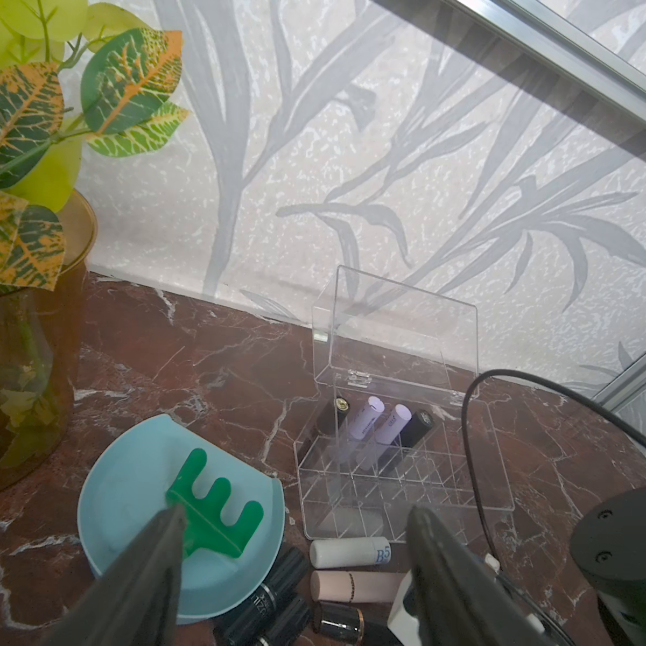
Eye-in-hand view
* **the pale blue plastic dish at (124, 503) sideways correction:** left 12.5 centimeters
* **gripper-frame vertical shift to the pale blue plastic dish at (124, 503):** down 14.7 centimeters
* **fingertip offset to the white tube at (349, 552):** right 4.5 centimeters / down 19.9 centimeters / forward 11.9 centimeters
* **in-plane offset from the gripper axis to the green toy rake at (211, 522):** left 6.1 centimeters / down 16.0 centimeters
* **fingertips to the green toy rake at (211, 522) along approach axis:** 11.6 centimeters
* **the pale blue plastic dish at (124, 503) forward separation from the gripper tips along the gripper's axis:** 12.1 centimeters
